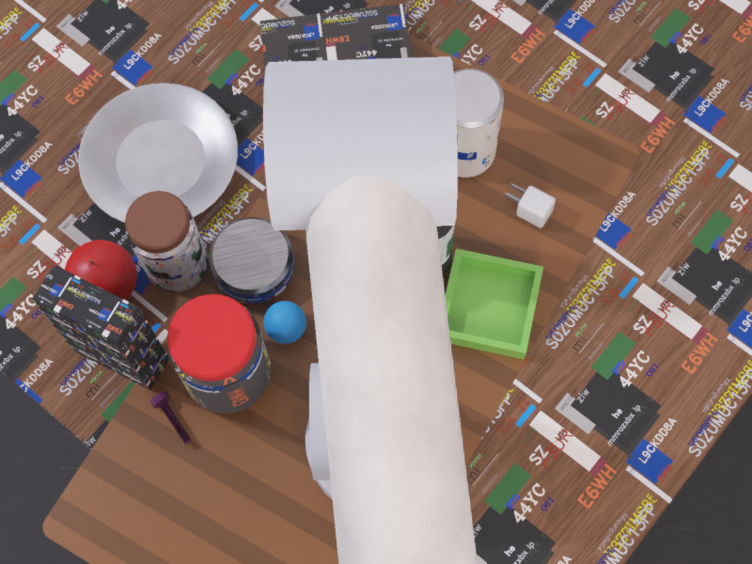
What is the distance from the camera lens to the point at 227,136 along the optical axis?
53.07 inches

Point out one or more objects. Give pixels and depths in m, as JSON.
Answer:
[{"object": "plate", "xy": [158, 148], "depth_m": 1.358}, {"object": "charger", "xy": [533, 205], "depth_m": 1.296}]

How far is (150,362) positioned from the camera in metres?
1.229

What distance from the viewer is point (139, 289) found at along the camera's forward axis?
130.7 cm

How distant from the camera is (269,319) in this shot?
125.2 centimetres

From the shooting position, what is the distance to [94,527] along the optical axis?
1.221 meters

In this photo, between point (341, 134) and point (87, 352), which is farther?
point (87, 352)

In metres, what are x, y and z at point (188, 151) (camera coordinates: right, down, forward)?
(-0.201, -0.140, 1.356)

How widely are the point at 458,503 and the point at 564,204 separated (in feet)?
2.112

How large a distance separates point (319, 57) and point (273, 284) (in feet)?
0.876

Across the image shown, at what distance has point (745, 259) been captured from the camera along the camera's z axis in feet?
4.280

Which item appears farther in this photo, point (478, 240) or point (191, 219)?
point (478, 240)

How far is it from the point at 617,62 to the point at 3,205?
2.238ft

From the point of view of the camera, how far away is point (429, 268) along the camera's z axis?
767 millimetres

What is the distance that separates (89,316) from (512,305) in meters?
0.427

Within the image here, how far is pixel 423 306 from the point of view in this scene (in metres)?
0.755

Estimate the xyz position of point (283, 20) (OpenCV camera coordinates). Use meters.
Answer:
(-0.101, -0.287, 1.384)
